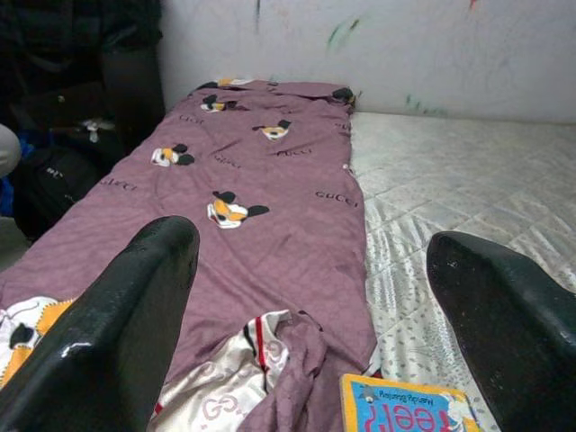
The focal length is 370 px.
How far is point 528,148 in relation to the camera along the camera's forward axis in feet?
3.908

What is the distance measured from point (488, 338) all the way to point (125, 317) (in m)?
0.070

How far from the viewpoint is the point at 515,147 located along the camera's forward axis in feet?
3.920

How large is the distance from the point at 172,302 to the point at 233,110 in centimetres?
126.7

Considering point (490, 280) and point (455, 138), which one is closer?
point (490, 280)

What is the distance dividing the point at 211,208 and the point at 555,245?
0.717 m

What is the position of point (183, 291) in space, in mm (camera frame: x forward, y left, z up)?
(93, 27, -19)

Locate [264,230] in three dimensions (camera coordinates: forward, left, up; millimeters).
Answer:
(724, 52, -29)

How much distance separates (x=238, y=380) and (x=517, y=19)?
146.8 cm

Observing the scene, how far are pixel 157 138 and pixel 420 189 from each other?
765 millimetres

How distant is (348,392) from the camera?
17.13 inches

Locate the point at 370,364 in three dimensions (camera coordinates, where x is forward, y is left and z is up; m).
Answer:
(0.474, -0.104, -0.193)

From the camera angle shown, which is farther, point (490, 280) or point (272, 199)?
point (272, 199)

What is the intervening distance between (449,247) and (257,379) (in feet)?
1.299

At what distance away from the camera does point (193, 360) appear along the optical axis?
0.430m

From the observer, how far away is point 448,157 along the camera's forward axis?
1.106 metres

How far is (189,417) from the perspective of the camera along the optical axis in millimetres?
395

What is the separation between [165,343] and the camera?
0.263ft

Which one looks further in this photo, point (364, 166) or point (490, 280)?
point (364, 166)

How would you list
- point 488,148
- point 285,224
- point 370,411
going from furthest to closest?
1. point 488,148
2. point 285,224
3. point 370,411

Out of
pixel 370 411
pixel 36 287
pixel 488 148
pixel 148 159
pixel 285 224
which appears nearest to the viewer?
pixel 370 411

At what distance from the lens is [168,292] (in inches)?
3.13

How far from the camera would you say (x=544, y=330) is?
0.194ft
